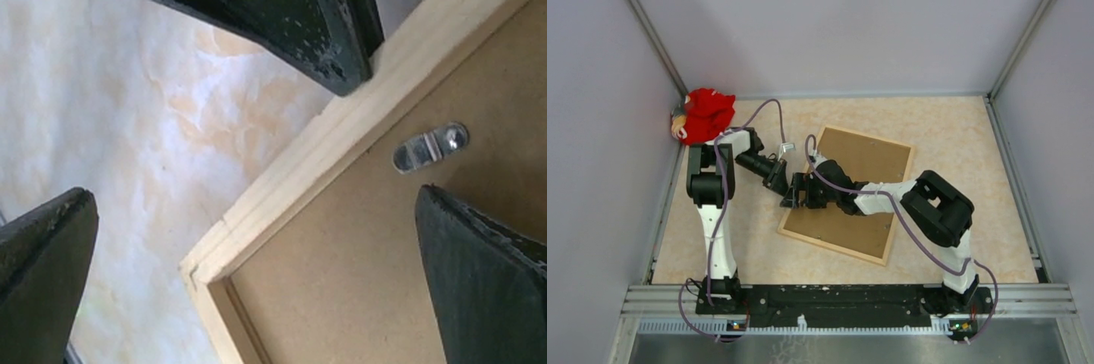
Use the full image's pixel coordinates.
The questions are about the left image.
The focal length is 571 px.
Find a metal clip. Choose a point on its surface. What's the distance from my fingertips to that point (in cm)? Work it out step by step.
Where the fingertips would meet: at (256, 199), depth ≈ 14.9 cm
Metal clip: at (430, 148), depth ≈ 15.0 cm
Ahead = object depth - fingertip depth = 15.0 - 14.9 = 0.1 cm
Right of the fingertips ≈ 4.6 cm
Down from the fingertips ≈ -1.3 cm
Distance = sqrt(ahead^2 + right^2 + down^2) = sqrt(0.1^2 + 4.6^2 + (-1.3)^2) = 4.8 cm
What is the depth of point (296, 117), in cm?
19.8
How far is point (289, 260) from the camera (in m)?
0.192
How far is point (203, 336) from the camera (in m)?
0.249
